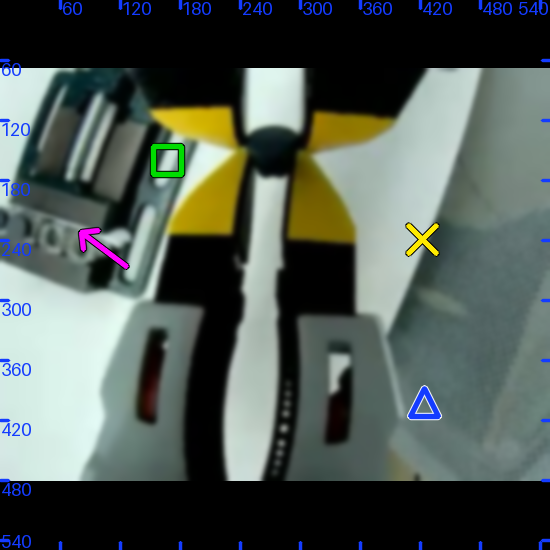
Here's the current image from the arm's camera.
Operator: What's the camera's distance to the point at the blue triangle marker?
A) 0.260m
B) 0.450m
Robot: A)
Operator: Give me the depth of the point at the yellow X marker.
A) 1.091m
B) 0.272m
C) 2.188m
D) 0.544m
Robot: B)
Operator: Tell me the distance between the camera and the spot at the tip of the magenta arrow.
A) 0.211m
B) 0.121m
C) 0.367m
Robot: A)
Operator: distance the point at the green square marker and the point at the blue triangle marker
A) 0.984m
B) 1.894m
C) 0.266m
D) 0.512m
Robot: C)
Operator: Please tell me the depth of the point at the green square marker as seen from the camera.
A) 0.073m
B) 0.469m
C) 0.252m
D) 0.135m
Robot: C)
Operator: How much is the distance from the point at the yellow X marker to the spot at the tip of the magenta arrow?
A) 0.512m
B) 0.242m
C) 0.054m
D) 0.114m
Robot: B)
